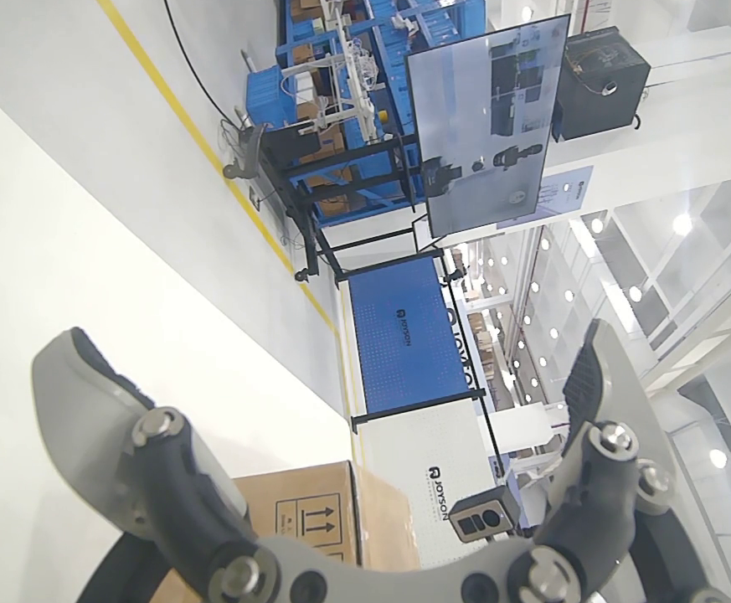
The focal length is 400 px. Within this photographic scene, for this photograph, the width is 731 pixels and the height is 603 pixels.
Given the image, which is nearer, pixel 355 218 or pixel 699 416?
pixel 355 218

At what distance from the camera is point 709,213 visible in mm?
3940

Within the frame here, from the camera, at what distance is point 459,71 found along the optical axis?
207.2 cm

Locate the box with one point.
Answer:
(320, 513)

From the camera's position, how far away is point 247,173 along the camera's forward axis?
2.17 metres

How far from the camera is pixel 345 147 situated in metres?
2.83

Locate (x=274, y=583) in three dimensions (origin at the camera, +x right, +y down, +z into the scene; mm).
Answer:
(-14, 43, 59)

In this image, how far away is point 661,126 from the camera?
10.070 ft

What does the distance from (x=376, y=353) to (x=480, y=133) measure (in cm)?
202.5

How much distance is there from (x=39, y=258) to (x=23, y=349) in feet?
0.21

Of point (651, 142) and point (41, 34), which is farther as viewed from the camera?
point (651, 142)

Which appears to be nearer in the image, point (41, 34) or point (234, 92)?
point (41, 34)

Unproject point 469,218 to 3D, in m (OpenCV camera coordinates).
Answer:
(0.783, -0.629, 2.990)

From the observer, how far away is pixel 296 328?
2685mm

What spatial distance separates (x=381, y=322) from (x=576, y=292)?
3.53 meters

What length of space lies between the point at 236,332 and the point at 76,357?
44.0 cm

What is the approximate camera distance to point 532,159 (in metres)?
2.59

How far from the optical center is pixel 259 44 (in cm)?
339.2
